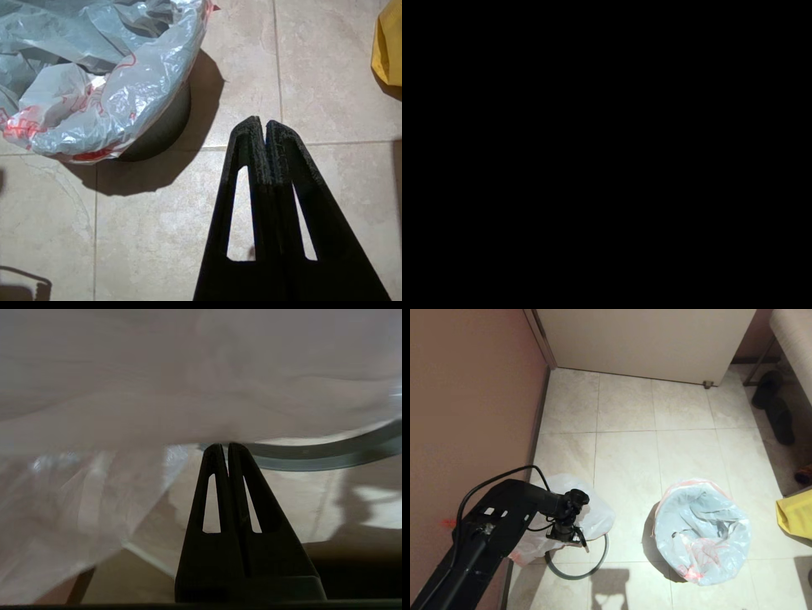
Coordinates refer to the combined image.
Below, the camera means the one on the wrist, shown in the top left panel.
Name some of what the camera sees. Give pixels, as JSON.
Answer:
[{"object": "black bin", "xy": [166, 122]}]

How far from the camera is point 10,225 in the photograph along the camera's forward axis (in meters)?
0.679

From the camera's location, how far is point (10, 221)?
2.231 ft

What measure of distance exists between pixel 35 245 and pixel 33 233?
1.9 cm

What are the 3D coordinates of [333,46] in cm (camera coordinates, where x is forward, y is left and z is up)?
(68.6, -22.7, 18.0)

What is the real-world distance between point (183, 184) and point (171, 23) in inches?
11.28

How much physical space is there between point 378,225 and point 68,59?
20.61 inches

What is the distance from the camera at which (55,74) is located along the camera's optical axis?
1.702ft

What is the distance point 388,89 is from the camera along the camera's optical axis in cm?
66.7

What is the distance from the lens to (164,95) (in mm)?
419

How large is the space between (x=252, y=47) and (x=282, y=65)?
61 millimetres

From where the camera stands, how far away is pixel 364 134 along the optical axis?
659 mm

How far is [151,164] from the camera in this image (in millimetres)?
679

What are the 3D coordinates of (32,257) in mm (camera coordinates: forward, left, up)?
(668, 266, -168)

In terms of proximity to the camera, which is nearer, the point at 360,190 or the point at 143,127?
the point at 143,127

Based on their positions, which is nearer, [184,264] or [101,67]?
[101,67]

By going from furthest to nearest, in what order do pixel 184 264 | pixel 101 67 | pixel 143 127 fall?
1. pixel 184 264
2. pixel 101 67
3. pixel 143 127

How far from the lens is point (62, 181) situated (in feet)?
2.247
